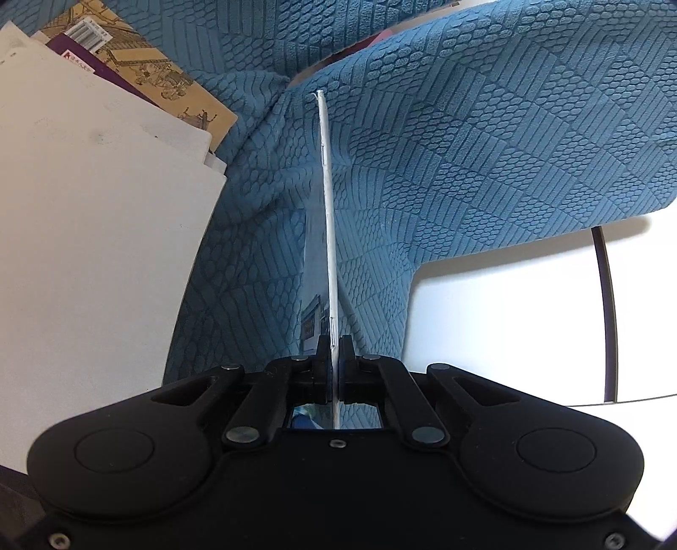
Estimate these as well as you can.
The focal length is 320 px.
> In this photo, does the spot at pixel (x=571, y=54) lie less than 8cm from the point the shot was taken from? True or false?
false
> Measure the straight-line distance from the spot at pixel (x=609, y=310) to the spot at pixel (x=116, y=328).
Close to 61.5cm.
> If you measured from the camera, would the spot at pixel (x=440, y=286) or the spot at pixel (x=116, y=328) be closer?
The closer one is the spot at pixel (x=116, y=328).
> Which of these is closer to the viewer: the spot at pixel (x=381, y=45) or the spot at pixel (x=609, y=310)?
Closer: the spot at pixel (x=381, y=45)
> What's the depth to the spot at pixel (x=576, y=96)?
It's about 22.9cm away.
